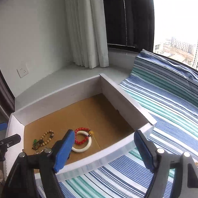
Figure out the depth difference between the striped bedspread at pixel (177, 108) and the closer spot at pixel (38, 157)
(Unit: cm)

Along the viewing axis, the striped bedspread at pixel (177, 108) lies beyond the spot at pixel (38, 157) by 28.6cm.

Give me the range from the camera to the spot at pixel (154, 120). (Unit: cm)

The spot at pixel (154, 120) sits 22.2cm from the camera.

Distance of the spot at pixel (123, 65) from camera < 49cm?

no

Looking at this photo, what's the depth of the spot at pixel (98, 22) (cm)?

The photo places the spot at pixel (98, 22) at a depth of 50.4cm.

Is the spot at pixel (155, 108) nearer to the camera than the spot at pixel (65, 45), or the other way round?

Depth-wise, of the spot at pixel (65, 45) and the spot at pixel (155, 108), the nearer is the spot at pixel (155, 108).

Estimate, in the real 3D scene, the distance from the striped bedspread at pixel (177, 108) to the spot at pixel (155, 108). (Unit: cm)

Taking depth into account, the striped bedspread at pixel (177, 108) and the spot at pixel (155, 108) are 12.5cm apart.

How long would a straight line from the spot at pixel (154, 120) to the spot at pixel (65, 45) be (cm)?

The direct distance between the spot at pixel (154, 120) and the spot at pixel (65, 45) works out to 90.0cm.

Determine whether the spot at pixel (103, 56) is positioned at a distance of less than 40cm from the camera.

no

